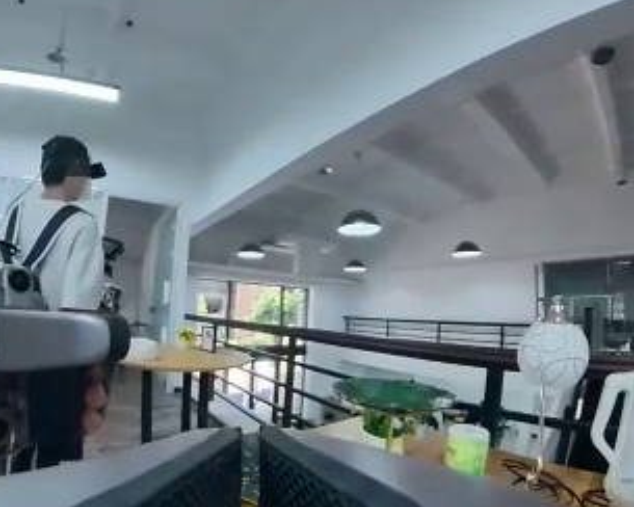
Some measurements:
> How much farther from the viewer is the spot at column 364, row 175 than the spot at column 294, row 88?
~2.4 m.
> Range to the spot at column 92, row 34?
~2.3 m.
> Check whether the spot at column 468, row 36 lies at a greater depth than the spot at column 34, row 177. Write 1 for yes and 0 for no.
0
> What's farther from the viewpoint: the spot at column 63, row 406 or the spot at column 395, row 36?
The spot at column 395, row 36.
